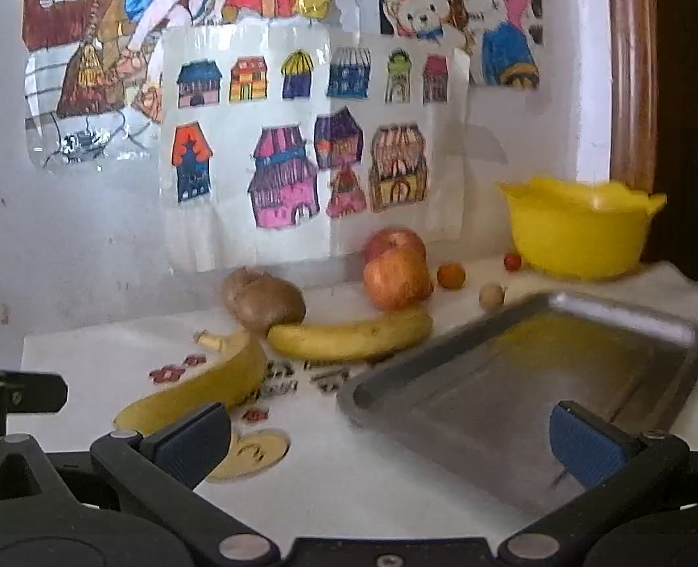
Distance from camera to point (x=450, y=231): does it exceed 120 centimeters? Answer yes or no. No
